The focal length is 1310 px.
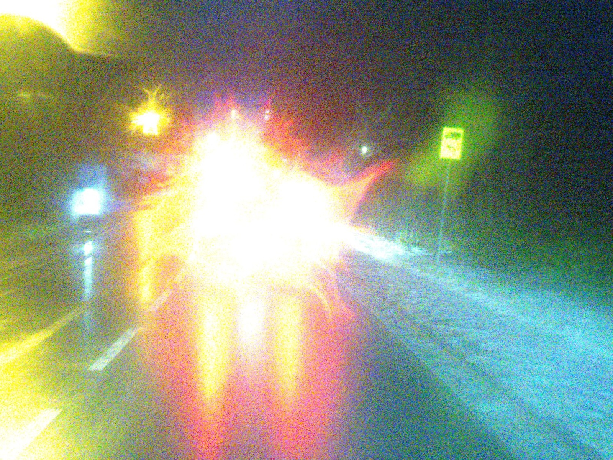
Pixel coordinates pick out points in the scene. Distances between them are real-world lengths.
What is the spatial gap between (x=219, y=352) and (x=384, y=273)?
4.83 metres

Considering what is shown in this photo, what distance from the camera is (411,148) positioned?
2649cm

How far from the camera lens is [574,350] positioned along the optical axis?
13.1 m

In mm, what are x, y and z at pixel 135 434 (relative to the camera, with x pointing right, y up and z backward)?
(-1122, -1326, -8577)

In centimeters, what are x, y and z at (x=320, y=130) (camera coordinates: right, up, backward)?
(64, 449, -5945)

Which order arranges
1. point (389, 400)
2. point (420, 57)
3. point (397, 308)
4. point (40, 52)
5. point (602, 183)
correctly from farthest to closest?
1. point (40, 52)
2. point (420, 57)
3. point (602, 183)
4. point (397, 308)
5. point (389, 400)

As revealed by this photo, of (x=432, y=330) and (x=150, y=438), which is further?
(x=432, y=330)

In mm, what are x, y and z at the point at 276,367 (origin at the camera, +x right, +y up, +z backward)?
(-522, -2340, -22494)

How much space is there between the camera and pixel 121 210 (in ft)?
192

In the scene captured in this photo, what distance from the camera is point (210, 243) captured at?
884 inches

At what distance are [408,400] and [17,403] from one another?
9.87 feet

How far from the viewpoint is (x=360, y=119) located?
26583 millimetres

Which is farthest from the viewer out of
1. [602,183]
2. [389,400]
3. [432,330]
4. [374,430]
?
[602,183]

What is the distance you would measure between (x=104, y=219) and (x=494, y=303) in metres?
41.7

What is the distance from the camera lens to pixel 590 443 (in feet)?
26.6

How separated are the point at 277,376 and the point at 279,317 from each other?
1.01 m

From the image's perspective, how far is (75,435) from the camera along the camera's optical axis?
8.65 metres

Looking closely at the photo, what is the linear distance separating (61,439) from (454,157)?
61.6 ft

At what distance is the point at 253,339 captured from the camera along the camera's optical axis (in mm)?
22593

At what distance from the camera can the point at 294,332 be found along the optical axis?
22652mm

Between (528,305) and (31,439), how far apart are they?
1027 cm

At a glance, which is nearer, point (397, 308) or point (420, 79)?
point (397, 308)

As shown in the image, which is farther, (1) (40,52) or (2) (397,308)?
(1) (40,52)
